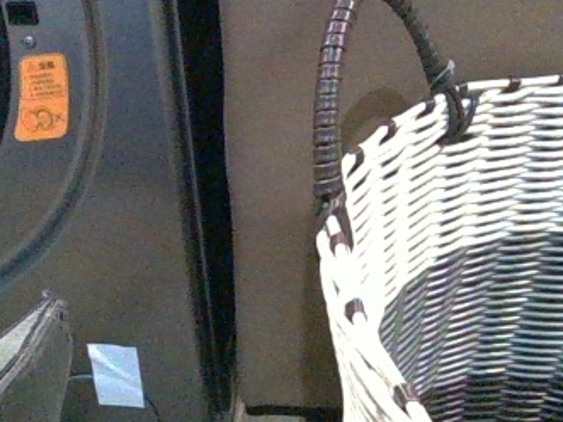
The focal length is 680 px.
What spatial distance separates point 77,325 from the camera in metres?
0.56

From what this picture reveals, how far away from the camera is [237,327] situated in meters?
0.59

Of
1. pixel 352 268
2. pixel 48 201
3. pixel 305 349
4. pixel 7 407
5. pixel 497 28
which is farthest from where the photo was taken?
pixel 305 349

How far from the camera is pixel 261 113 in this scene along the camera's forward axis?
0.46 meters

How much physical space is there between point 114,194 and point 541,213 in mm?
299

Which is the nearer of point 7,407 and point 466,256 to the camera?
point 7,407

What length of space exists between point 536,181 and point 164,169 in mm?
252

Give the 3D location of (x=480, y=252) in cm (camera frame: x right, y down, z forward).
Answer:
(13.8, 2.8, 47.3)

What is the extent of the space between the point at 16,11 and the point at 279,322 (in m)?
0.32

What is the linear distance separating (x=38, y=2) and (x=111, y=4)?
0.05m

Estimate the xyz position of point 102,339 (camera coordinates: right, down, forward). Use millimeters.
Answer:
(-148, 106, 571)

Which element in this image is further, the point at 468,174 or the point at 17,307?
the point at 17,307

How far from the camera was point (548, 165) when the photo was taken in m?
0.45

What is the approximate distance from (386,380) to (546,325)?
36.3cm

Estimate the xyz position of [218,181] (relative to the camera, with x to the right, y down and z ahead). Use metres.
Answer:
(-0.049, -0.024, 0.530)

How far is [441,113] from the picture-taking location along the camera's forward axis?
38.4cm

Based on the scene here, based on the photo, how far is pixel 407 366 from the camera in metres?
0.48

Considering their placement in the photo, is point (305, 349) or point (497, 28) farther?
point (305, 349)

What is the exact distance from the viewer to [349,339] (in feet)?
0.76

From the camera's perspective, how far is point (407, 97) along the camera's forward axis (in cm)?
44.4

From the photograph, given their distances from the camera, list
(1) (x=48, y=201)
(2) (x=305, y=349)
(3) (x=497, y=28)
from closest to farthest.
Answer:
(3) (x=497, y=28), (1) (x=48, y=201), (2) (x=305, y=349)

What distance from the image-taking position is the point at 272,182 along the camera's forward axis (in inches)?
19.55

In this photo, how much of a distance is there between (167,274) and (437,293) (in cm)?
20.2
